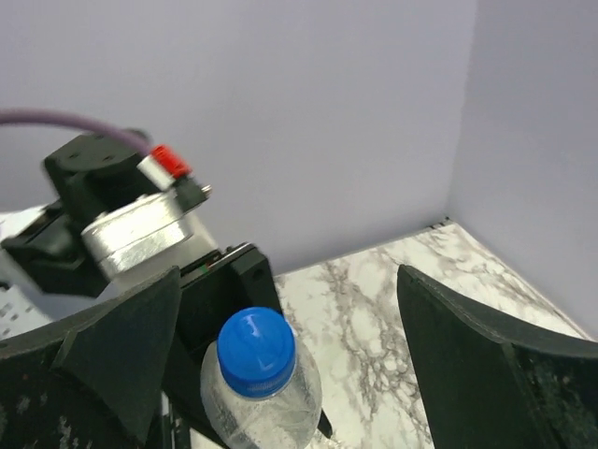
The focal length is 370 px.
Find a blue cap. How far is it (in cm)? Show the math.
Location: (256, 340)
Opposite edges: (256, 307), (256, 397)
Span in pixels = 397 − 307 = 90 px
Physical span ≈ 3.3 cm
Distance = focal length × physical span ÷ span in pixels = 370 × 3.3 ÷ 90 = 13.6 cm
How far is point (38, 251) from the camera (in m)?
0.267
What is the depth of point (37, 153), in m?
0.584
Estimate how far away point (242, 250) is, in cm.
21.9
